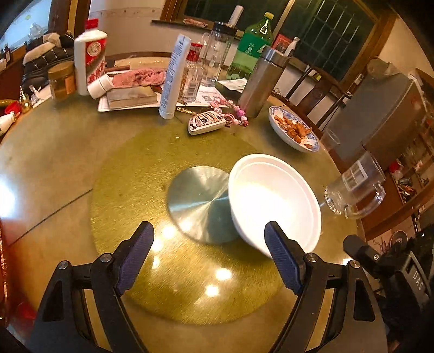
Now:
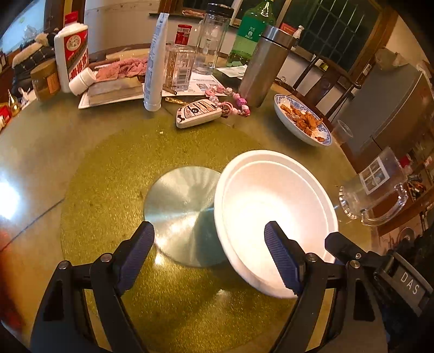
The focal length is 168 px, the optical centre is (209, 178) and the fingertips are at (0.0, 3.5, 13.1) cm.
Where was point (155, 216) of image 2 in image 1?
[177, 204]
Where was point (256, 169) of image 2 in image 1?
[256, 168]
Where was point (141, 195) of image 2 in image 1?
[164, 187]
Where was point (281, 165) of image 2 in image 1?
[276, 167]
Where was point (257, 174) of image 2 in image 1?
[257, 172]
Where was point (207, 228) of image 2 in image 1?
[218, 214]
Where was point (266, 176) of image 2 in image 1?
[264, 175]
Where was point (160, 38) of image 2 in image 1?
[181, 58]
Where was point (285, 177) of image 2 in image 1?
[280, 177]
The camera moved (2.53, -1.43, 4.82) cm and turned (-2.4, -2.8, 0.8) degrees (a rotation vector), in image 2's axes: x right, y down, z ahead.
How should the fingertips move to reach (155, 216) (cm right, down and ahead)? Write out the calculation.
Same point in image 1: (177, 204)
Lens distortion: small
Corrected for the turn = (177, 204) rotated by (2.4, 2.8, -0.8) degrees = (186, 197)
Shift in x = 186 - 155 = 31 px
Pixels from centre = 186 - 209 = -23 px
Depth = (focal length × move right - pixels from centre × move ahead) / shift = (168 × 2.53 - (-23) × 4.82) / 31 = (425.04 - (-110.86)) / 31 = 535.9 / 31 = 17.3 cm
Right of the camera ≈ -5.8 cm
Down from the camera ≈ 4.1 cm
From the fingertips = (right, down, depth) - fingertips = (-5.8, 4.1, 17.3) - (0.0, 3.5, 13.1) = (-5.8, 0.6, 4.2) cm
Between the fingers? no
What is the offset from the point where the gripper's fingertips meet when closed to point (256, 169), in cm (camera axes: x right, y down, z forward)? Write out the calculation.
Same point in image 1: (256, 168)
Lens distortion: small
Corrected for the turn = (256, 168) rotated by (2.4, 2.8, -0.8) degrees = (265, 160)
Shift in x = 265 - 256 = 9 px, too small to triangulate
Depth by eye ≈ 17.7 cm
Right of the camera ≈ 5.2 cm
Down from the camera ≈ -0.9 cm
From the fingertips = (right, down, depth) - fingertips = (5.2, -0.9, 17.7) - (0.0, 3.5, 13.1) = (5.2, -4.4, 4.6) cm
Between the fingers? no
